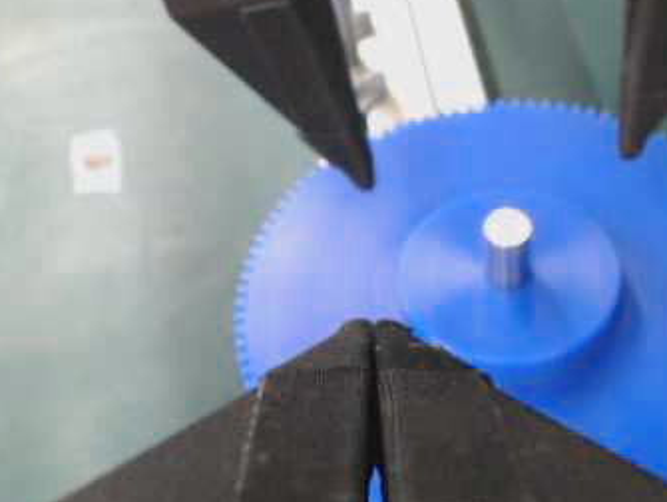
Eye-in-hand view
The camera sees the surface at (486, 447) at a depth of 0.11 m.
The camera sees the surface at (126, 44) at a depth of 0.50 m.
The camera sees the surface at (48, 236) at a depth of 0.44 m.
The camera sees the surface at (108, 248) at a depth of 0.44 m.
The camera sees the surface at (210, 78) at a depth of 0.48 m.
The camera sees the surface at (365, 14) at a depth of 0.45 m.
